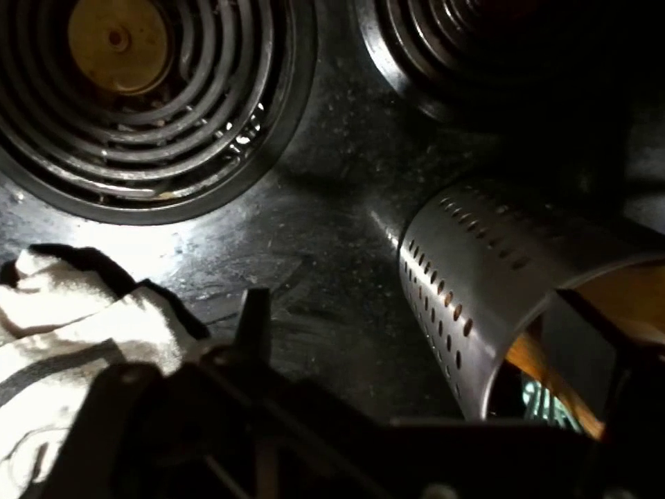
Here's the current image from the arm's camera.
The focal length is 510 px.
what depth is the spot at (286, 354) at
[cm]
37.1 centimeters
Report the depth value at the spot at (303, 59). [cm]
31.2 centimeters
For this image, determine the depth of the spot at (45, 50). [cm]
29.6 centimeters
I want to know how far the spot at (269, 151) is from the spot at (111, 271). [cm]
13.8 centimeters
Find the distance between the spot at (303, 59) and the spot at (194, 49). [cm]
6.5 centimeters
